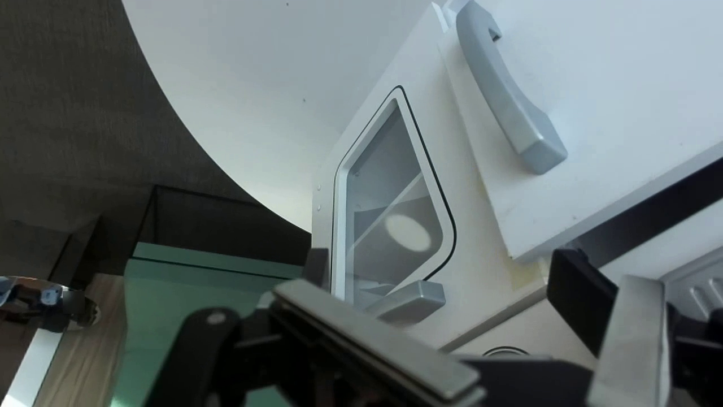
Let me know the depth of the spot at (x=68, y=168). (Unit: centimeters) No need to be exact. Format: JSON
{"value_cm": 156}
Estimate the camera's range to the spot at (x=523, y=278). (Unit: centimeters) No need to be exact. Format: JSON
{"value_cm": 20}
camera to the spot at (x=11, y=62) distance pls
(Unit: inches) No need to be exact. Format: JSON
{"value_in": 49}
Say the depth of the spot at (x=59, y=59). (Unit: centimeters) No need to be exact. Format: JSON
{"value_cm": 123}
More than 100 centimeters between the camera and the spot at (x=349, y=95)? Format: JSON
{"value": false}
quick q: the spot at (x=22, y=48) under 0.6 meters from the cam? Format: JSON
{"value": false}
